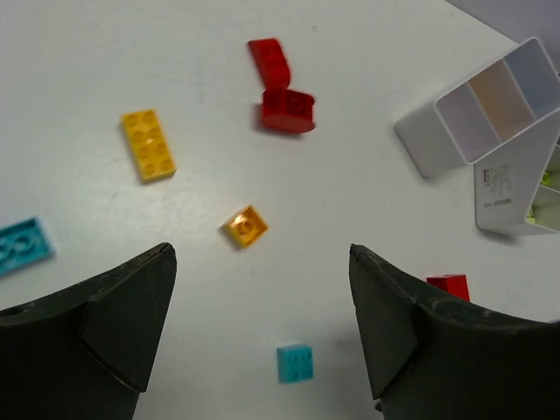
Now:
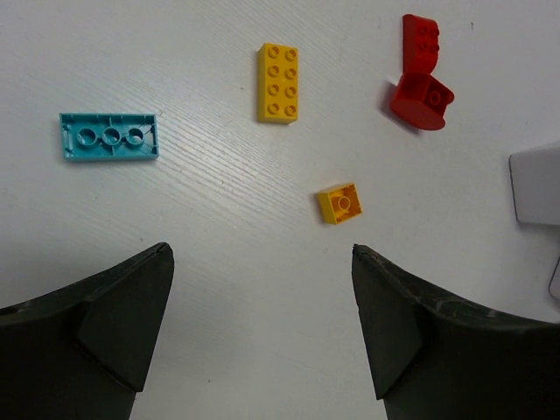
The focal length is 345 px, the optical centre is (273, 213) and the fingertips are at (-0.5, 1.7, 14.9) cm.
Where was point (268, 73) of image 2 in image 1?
[133, 140]
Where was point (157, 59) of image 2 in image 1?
[24, 163]
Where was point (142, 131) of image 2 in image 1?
[29, 236]
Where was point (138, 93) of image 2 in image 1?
[17, 201]
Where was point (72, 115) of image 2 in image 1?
out of view
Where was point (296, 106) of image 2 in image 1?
[170, 159]
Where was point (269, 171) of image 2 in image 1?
[170, 223]
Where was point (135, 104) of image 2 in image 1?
[16, 213]
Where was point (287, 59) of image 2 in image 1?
[147, 122]
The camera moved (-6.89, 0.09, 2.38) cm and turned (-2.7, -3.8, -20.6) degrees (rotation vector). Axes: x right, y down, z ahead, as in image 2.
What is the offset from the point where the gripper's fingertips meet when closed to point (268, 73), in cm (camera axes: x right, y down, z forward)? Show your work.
Same point in image 1: (133, 140)
Lens distortion: small
Without the rotation = (133, 140) rotated by (2.7, 3.8, 20.6) degrees = (194, 84)
Parallax in x = 194 − 268 = -74 px
Pixels from centre = 194 − 273 = -79 px
Depth = (focal length × move right − pixels from centre × move ahead) / parallax = (345 × (-6.89) − (-79) × 2.38) / (-74) = (-2377.05 − (-188.02)) / (-74) = -2189.03 / (-74) = 29.6 cm
Right of the camera = (x − centre x) × depth / focal length = (268 − 273) × 29.6 / 345 = -0.4 cm
Down from the camera = (y − centre y) × depth / focal length = (73 − 213) × 29.6 / 345 = -12.0 cm
From the fingertips = (right, down, depth) − fingertips = (-0.4, -12.0, 29.6) − (-0.5, 1.7, 14.9) = (0.1, -13.7, 14.7) cm
Between the fingers? no
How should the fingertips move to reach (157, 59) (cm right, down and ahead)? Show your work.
Same point in image 1: (24, 163)
Lens distortion: small
Without the rotation = (24, 163) rotated by (2.7, 3.8, 20.6) degrees = (89, 71)
Parallax in x = 89 − 157 = -68 px
Pixels from centre = 89 − 273 = -184 px
Depth = (focal length × move right − pixels from centre × move ahead) / parallax = (345 × (-6.89) − (-184) × 2.38) / (-68) = (-2377.05 − (-437.92)) / (-68) = -1939.13 / (-68) = 28.5 cm
Right of the camera ≈ -9.7 cm
Down from the camera ≈ -12.9 cm
From the fingertips = (right, down, depth) − fingertips = (-9.7, -12.9, 28.5) − (-0.5, 1.7, 14.9) = (-9.2, -14.6, 13.6) cm
Between the fingers? no
